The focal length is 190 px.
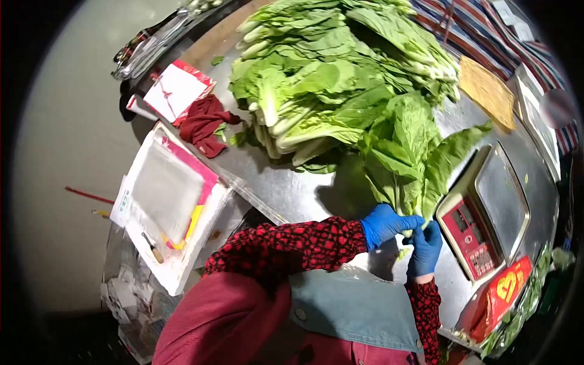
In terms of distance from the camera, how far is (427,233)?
0.29 metres

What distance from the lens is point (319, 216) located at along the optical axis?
47.9 cm

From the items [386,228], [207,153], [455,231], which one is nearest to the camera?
[386,228]

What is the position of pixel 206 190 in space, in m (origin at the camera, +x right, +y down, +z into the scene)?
(-0.276, -0.009, 0.511)

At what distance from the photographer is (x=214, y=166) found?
54.9 cm

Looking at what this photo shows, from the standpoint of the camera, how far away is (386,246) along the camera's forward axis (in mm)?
452

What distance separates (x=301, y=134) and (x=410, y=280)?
1.215 ft

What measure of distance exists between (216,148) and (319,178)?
13.47 inches

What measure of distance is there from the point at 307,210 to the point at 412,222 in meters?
0.27

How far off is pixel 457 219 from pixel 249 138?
653 mm

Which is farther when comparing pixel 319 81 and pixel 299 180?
pixel 299 180

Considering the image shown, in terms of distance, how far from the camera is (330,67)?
30.6 centimetres

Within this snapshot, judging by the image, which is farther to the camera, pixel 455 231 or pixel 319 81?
pixel 455 231

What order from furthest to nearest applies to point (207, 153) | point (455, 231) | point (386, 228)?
point (207, 153) → point (455, 231) → point (386, 228)

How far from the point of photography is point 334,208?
0.65 m

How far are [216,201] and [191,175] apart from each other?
0.440 ft

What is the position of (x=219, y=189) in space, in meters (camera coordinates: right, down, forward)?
(-0.230, -0.011, 0.509)

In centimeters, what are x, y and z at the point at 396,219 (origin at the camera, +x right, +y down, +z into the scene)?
(16.3, 4.4, 28.4)

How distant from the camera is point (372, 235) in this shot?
28.1cm

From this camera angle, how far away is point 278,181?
516mm

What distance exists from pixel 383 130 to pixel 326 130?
0.12 m

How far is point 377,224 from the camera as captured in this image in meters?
0.28

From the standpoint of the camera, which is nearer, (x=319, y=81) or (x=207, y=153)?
(x=319, y=81)
